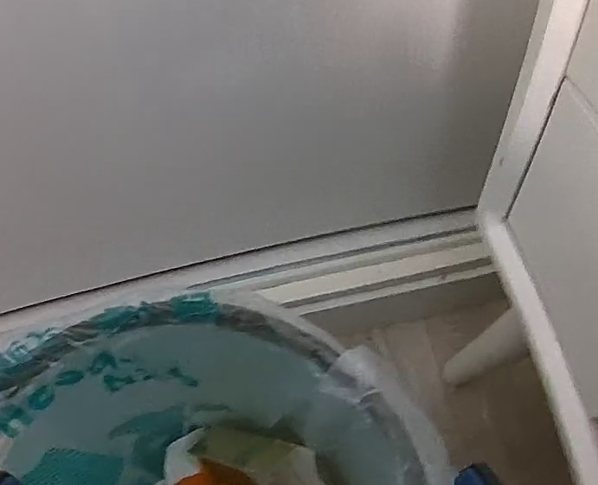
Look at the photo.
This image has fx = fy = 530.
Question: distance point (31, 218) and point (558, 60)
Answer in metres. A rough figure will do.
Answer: Close to 0.41 m.

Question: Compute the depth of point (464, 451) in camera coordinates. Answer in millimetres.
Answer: Approximately 541 mm.

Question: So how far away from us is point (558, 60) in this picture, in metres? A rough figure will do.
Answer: Somewhere near 0.22 m.

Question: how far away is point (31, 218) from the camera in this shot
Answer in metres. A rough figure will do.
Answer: That's 0.43 m.

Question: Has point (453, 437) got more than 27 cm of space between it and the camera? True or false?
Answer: true

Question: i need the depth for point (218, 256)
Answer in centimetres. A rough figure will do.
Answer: Its depth is about 54 cm.

